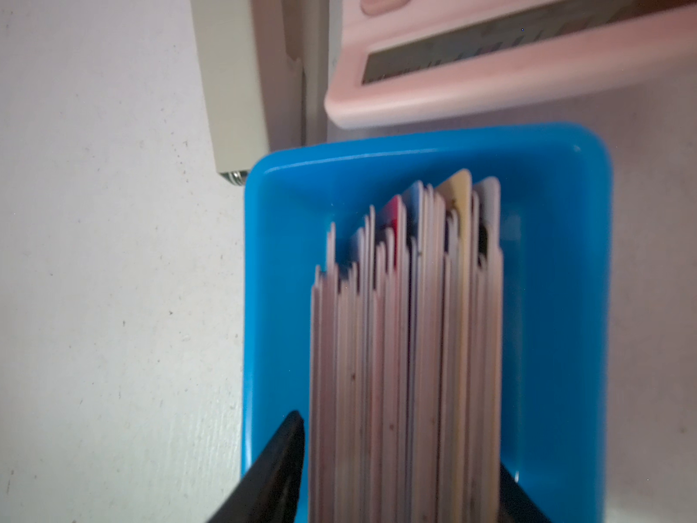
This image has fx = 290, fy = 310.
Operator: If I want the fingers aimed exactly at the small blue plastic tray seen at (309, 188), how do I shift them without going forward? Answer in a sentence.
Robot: The horizontal and vertical correction to target the small blue plastic tray seen at (309, 188) is 0.018m left and 0.064m up.
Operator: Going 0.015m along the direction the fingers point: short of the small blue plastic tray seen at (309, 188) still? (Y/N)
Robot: Y
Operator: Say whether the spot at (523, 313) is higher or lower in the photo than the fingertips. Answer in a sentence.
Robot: In the photo, the spot at (523, 313) appears higher than the fingertips.
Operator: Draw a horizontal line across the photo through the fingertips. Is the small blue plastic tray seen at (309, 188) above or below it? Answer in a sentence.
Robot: In the photo, the small blue plastic tray seen at (309, 188) is above the fingertips.
